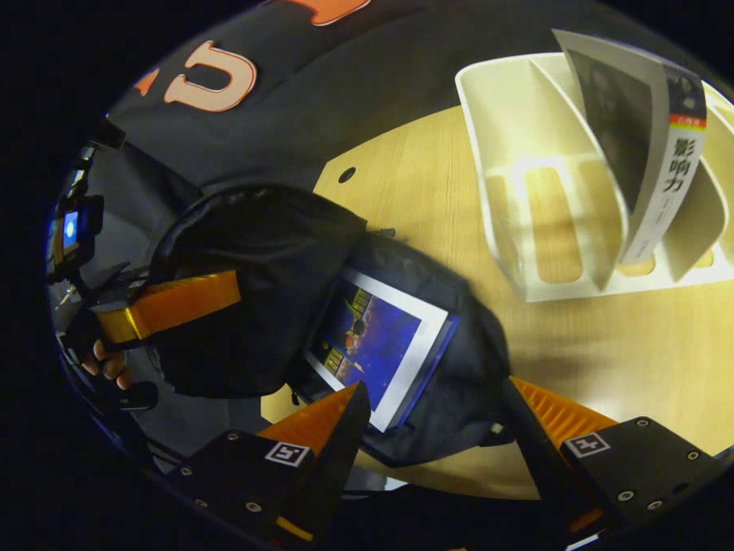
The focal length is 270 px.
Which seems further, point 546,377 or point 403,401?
point 403,401

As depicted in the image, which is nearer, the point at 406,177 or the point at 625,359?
the point at 625,359

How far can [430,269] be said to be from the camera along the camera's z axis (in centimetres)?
28.1

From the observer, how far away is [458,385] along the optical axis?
218 mm

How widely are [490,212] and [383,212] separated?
0.974 ft

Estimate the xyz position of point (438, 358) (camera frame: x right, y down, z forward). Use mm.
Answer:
(68, 93, 239)

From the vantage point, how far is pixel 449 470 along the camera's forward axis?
201 millimetres

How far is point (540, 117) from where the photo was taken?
202mm

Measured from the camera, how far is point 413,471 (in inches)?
8.99

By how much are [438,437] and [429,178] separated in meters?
0.42

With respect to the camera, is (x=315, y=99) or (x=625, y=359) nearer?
(x=625, y=359)

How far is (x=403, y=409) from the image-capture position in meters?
0.25

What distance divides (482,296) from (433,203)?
0.18 meters

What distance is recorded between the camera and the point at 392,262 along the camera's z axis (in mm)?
312

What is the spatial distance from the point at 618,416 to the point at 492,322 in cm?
18.2

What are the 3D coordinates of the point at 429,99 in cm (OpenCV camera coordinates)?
(10.9, -44.1, 44.0)

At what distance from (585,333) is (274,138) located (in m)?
0.82

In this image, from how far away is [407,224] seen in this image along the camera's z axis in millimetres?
387

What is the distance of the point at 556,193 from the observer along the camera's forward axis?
242 mm

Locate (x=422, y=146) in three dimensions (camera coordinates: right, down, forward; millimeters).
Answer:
(95, -289, 449)

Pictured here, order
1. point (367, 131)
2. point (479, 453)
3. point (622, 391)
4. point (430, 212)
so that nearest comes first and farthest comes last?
point (622, 391) → point (479, 453) → point (430, 212) → point (367, 131)

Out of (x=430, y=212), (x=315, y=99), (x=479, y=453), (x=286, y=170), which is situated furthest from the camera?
(x=286, y=170)

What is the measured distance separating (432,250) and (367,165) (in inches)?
13.69
